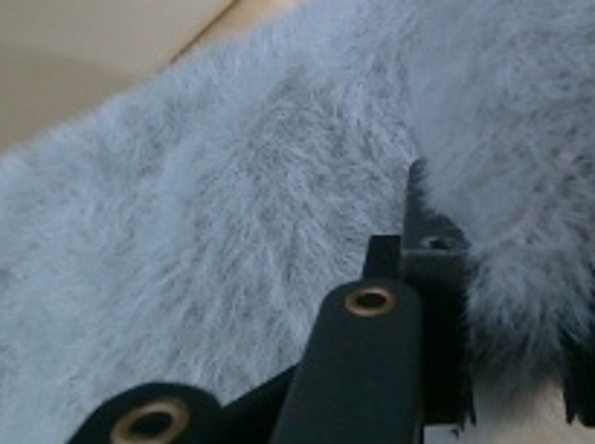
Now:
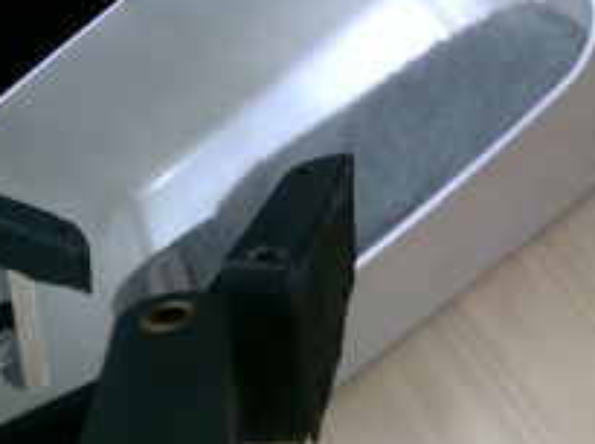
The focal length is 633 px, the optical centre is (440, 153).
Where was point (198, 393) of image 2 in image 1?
on the gripper
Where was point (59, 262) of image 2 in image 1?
moved
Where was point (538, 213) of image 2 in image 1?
out of view
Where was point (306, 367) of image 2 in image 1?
on the gripper
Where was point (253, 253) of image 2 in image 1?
on the gripper
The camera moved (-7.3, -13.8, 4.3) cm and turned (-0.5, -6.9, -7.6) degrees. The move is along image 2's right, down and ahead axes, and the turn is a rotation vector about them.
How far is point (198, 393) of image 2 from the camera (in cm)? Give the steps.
Match in image 1: it moves with the camera, so can't triangulate
Depth by eye ≈ 5.6 cm
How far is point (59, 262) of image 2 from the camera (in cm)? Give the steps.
Match in image 1: it moved, so can't triangulate
Depth by eye ≈ 18.5 cm
